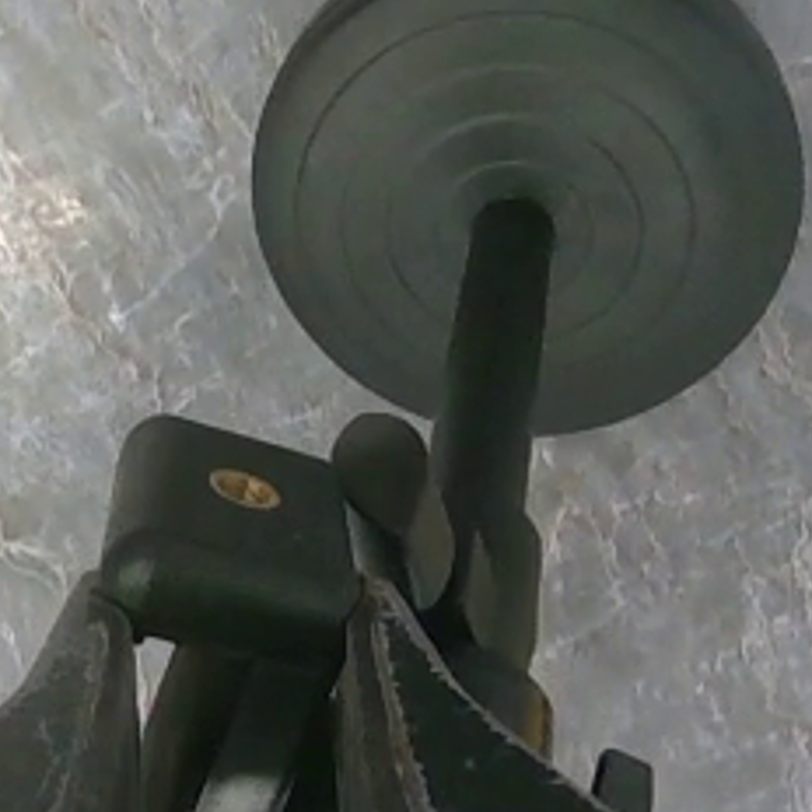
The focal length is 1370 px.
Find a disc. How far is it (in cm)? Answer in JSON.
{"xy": [544, 61], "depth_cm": 26.4}
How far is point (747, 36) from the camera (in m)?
0.270
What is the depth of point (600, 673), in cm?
36.0
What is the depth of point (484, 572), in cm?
17.5
